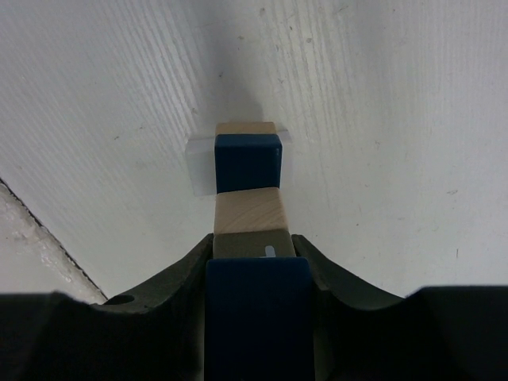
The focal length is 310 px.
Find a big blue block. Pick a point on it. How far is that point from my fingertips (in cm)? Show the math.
Where the fingertips would meet: pixel (257, 233), depth ≈ 14.9 cm
Big blue block: pixel (258, 321), depth ≈ 8.3 cm
Forward = object depth − fingertip depth = 8.3 − 14.9 = -6.6 cm
Right of the fingertips ≈ 0.1 cm
Down from the fingertips ≈ 1.6 cm
Total distance = √(forward² + right² + down²) = √((-6.6)² + 0.1² + 1.6²) = 6.8 cm
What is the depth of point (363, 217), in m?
0.217
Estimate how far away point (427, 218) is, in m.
0.221
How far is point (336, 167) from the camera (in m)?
0.193
